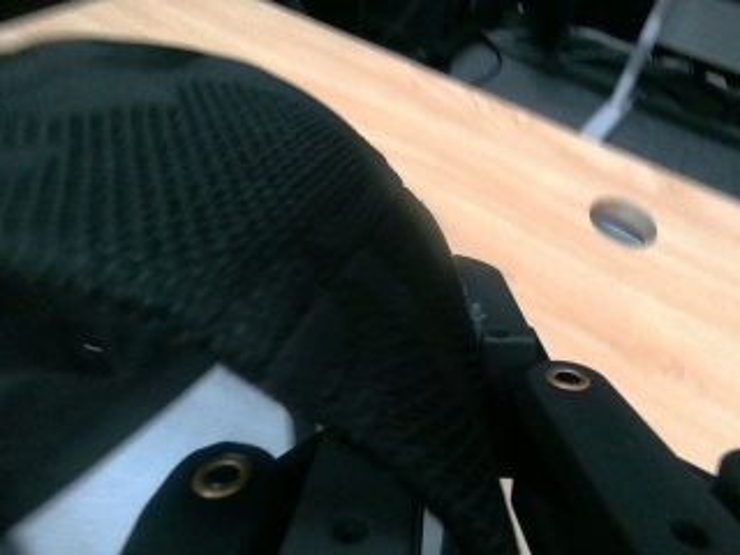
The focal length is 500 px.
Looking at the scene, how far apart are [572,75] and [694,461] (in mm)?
1743

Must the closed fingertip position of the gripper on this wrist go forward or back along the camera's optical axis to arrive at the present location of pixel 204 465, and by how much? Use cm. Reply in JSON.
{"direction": "back", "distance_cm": 5.2}

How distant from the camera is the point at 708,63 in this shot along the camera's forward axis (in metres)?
1.338

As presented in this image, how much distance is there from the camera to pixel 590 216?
0.360m

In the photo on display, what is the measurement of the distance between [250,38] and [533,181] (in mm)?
313

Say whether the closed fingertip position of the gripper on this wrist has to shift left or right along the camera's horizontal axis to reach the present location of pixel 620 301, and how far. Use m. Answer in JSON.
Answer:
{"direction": "right", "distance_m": 0.144}

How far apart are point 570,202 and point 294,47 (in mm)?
303

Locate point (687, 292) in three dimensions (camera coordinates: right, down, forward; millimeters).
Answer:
(209, 10, 318)

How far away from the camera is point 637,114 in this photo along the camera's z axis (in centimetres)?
159.5

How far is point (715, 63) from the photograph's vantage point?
52.24 inches

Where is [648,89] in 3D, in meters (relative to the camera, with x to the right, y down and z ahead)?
(0.975, -0.660, 1.698)

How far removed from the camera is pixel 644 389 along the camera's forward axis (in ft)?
0.886

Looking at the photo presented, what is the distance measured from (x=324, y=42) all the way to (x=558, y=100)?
4.357ft

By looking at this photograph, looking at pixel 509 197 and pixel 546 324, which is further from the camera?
pixel 509 197

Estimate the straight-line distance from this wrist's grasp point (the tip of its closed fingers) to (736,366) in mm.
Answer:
268

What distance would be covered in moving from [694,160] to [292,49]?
1435 millimetres

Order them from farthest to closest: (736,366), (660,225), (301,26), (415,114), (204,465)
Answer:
(301,26), (415,114), (660,225), (736,366), (204,465)

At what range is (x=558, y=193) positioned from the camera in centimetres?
37.3

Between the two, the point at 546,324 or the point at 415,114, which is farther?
the point at 415,114

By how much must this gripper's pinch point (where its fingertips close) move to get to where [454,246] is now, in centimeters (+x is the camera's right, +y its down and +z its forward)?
(4.1, -2.7, 22.1)

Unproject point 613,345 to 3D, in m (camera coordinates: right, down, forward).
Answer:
(0.144, 0.040, 0.288)

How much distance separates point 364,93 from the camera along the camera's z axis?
1.462 ft

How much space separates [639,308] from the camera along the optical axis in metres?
0.307

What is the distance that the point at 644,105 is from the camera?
164.1cm

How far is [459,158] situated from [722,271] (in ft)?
0.669

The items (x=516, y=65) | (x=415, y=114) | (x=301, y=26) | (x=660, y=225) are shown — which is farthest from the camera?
(x=516, y=65)
